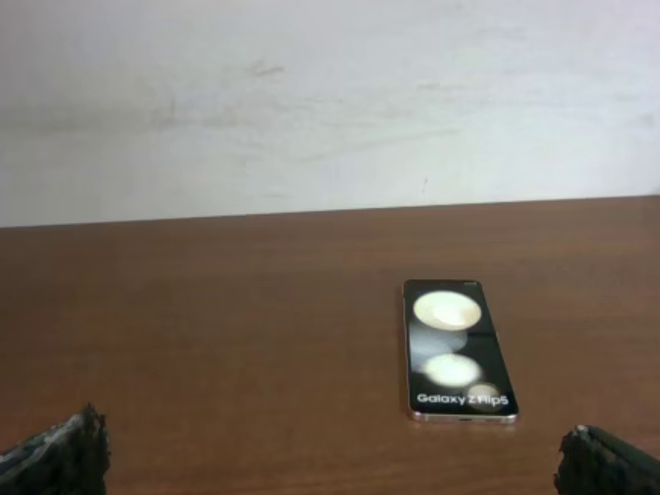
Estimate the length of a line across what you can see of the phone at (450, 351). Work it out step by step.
True span ≈ 7.0 cm
Opposite edges: (407, 354), (499, 349)
Span in the image = √((499 − 407)² + (354 − 349)²) = 92 px
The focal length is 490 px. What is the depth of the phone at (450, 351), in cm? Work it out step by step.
Distance = focal length × true span / span in the image = 490 × 7.0 / 92 = 37.3 cm
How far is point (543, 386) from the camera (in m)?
0.345
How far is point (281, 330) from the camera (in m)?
0.413
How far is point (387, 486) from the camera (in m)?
0.280
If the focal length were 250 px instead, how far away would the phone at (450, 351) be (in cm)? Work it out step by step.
Distance = focal length × true span / span in the image = 250 × 7.0 / 92 = 19.0 cm
